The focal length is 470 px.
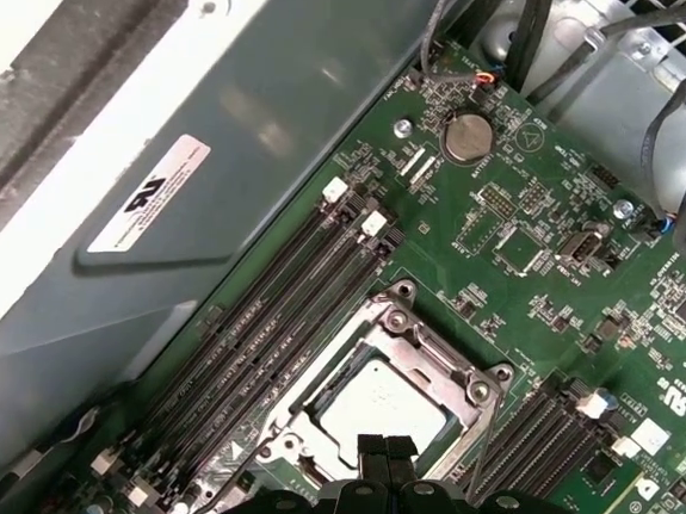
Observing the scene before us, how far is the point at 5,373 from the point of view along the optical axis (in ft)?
0.363

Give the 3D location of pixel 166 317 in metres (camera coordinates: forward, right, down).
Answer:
(0.200, -0.074, 0.026)

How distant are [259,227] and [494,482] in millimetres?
148

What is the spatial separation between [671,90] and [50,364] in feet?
0.878

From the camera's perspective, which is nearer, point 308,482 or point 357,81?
point 357,81

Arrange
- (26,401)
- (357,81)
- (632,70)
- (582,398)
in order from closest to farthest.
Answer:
(26,401), (357,81), (582,398), (632,70)

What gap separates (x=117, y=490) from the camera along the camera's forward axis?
211 mm

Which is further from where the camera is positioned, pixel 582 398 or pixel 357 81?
pixel 582 398

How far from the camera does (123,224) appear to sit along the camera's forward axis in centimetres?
9.6

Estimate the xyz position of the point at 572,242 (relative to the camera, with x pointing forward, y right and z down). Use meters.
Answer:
(0.195, 0.096, -0.006)

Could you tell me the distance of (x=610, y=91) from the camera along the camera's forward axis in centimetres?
21.3

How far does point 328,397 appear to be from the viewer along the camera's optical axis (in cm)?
20.4

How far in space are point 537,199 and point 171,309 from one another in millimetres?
162

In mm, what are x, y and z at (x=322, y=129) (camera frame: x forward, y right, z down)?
(176, -7, -48)

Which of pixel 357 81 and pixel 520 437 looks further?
pixel 520 437

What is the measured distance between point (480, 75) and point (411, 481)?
14.7cm

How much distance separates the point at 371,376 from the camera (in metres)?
0.197

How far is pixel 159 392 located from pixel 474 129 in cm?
17.8

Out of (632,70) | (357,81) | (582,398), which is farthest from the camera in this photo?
(632,70)

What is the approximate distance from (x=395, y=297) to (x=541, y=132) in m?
0.095

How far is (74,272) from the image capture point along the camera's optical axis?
9.3 centimetres

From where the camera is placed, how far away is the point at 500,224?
0.202 meters

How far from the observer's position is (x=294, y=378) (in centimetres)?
20.6
